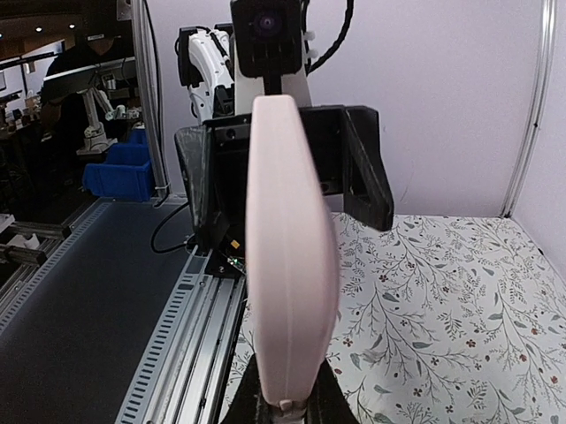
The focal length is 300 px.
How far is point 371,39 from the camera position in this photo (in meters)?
0.586

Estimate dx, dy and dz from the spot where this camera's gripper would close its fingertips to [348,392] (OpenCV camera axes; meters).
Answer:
(0.084, 0.194, 0.257)

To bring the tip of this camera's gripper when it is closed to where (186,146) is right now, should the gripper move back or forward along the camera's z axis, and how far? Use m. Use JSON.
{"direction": "forward", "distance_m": 0.057}

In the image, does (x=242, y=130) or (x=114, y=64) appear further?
(x=114, y=64)

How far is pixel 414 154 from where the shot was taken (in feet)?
2.358

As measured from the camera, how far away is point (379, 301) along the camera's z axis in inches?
19.35

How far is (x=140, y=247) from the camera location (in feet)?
2.038

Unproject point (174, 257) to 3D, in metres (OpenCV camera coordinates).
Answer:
(-0.229, 0.099, 0.596)

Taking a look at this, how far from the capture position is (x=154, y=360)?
0.386 metres

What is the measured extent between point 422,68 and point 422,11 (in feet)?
0.454

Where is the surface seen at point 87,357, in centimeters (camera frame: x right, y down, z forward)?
(-31.7, 23.7, 37.3)

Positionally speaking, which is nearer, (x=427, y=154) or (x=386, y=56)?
(x=386, y=56)

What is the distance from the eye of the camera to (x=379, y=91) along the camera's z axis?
2.124 ft

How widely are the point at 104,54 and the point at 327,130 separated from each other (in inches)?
35.27

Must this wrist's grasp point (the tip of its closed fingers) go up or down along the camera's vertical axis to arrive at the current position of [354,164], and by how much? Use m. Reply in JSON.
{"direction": "up", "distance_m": 0.077}

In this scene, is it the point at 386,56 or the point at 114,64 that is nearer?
the point at 386,56

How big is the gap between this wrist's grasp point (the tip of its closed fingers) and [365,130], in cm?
12.0

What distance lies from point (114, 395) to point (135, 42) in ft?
2.409

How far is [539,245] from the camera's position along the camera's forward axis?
596 millimetres

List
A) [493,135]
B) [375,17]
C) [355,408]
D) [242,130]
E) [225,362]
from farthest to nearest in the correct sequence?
1. [493,135]
2. [375,17]
3. [225,362]
4. [242,130]
5. [355,408]

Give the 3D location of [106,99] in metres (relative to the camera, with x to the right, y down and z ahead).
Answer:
(-0.756, -0.471, 1.070)

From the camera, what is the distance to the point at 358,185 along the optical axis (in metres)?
0.165

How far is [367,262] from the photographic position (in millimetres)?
582

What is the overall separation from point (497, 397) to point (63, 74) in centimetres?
119.4

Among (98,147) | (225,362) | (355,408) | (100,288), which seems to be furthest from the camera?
(98,147)

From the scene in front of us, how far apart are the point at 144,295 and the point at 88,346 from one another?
0.478 ft

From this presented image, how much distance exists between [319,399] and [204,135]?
135 mm
